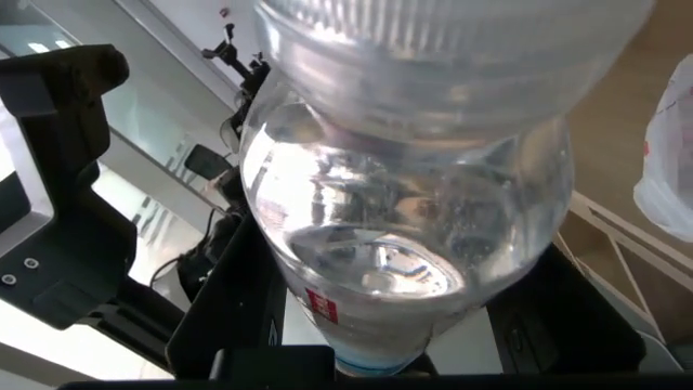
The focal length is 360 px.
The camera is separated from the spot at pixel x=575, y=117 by sixty-five centimetres.
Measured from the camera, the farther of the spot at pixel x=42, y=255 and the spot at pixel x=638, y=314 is the spot at pixel x=638, y=314.
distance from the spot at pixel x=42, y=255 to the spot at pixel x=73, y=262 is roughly two centimetres
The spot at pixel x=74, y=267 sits twenty-five centimetres from the camera.
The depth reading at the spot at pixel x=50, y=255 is twenty-four centimetres.
